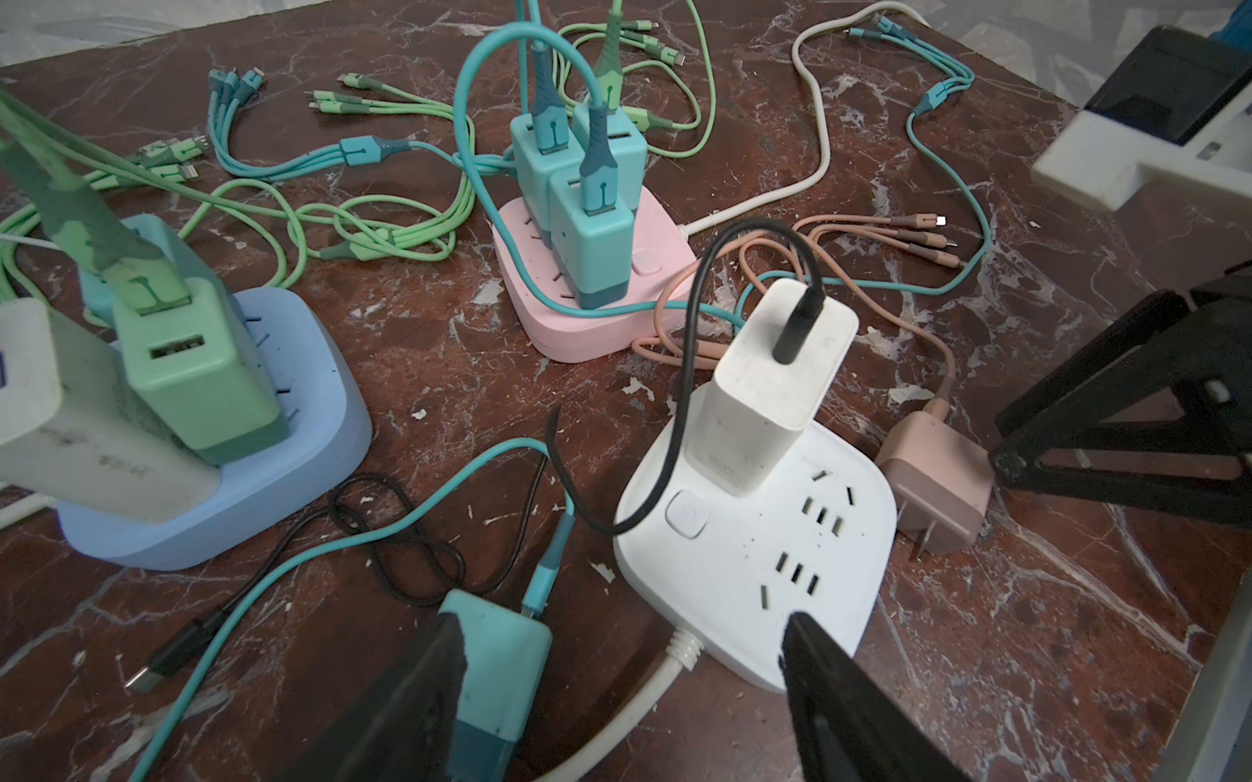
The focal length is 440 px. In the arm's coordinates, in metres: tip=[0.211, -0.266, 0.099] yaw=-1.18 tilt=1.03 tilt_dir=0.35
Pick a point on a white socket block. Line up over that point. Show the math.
White socket block: at (752, 541)
Going straight down, the gripper lands at: (600, 663)
Error right in the image ≈ 0.056 m
Error up in the image ≈ 0.036 m
Image right, in the arm's axes = (cos(yaw), sin(yaw)) = (cos(-1.18), sin(-1.18)) = (0.381, -0.925)
Image up, in the arm's axes = (-sin(yaw), cos(yaw)) = (0.925, 0.381)
Move = error right × image right + error up × image up = 0.056 × (0.381, -0.925) + 0.036 × (0.925, 0.381) = (0.055, -0.038) m
New position = tip + move = (0.211, -0.266) + (0.055, -0.038) = (0.266, -0.304) m
Distance to move = √(0.055² + (-0.038)²) = 0.067 m
Lined up before the move (within 0.02 m)? 0.067 ≥ 0.02, so no
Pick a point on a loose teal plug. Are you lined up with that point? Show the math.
Loose teal plug: at (497, 670)
Going straight down, the gripper lands at: (600, 663)
Error right in the image ≈ -0.035 m
Error up in the image ≈ -0.003 m
Image right, in the arm's axes = (cos(yaw), sin(yaw)) = (cos(-1.18), sin(-1.18)) = (0.381, -0.925)
Image up, in the arm's axes = (-sin(yaw), cos(yaw)) = (0.925, 0.381)
Move = error right × image right + error up × image up = -0.035 × (0.381, -0.925) + (-0.003) × (0.925, 0.381) = (-0.016, 0.031) m
New position = tip + move = (0.211, -0.266) + (-0.016, 0.031) = (0.195, -0.235) m
Distance to move = √((-0.016)² + 0.031²) = 0.035 m
Lined up (within 0.02 m)? 0.035 ≥ 0.02, so no
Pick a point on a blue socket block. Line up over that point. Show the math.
Blue socket block: at (303, 453)
Going straight down, the gripper lands at: (600, 663)
Error right in the image ≈ -0.119 m
Error up in the image ≈ 0.065 m
Image right, in the arm's axes = (cos(yaw), sin(yaw)) = (cos(-1.18), sin(-1.18)) = (0.381, -0.925)
Image up, in the arm's axes = (-sin(yaw), cos(yaw)) = (0.925, 0.381)
Move = error right × image right + error up × image up = -0.119 × (0.381, -0.925) + 0.065 × (0.925, 0.381) = (0.015, 0.135) m
New position = tip + move = (0.211, -0.266) + (0.015, 0.135) = (0.226, -0.131) m
Distance to move = √(0.015² + 0.135²) = 0.136 m
Lined up before the move (within 0.02 m)? 0.136 ≥ 0.02, so no
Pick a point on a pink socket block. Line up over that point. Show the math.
Pink socket block: at (569, 337)
Going straight down, the gripper lands at: (600, 663)
Error right in the image ≈ -0.019 m
Error up in the image ≈ 0.127 m
Image right, in the arm's axes = (cos(yaw), sin(yaw)) = (cos(-1.18), sin(-1.18)) = (0.381, -0.925)
Image up, in the arm's axes = (-sin(yaw), cos(yaw)) = (0.925, 0.381)
Move = error right × image right + error up × image up = -0.019 × (0.381, -0.925) + 0.127 × (0.925, 0.381) = (0.110, 0.066) m
New position = tip + move = (0.211, -0.266) + (0.110, 0.066) = (0.321, -0.200) m
Distance to move = √(0.110² + 0.066²) = 0.128 m
Lined up before the move (within 0.02 m)? 0.128 ≥ 0.02, so no
